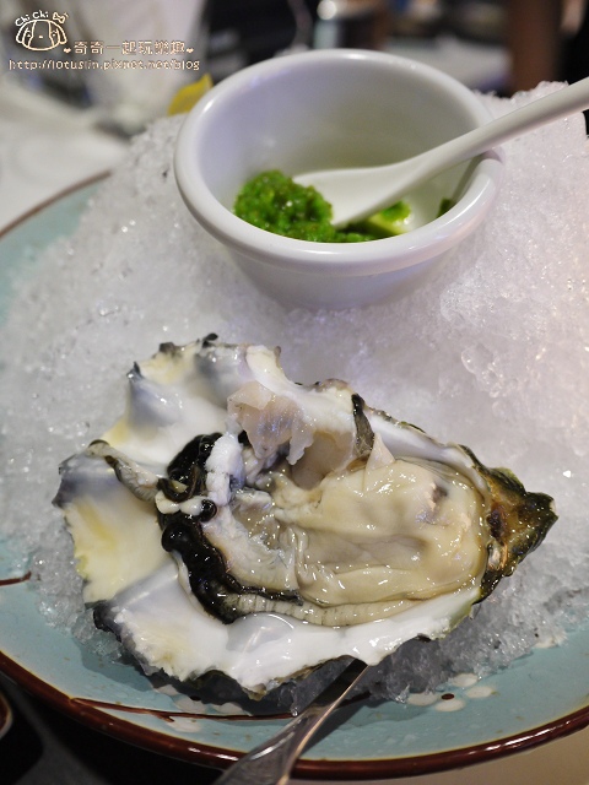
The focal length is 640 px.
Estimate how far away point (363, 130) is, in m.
0.15
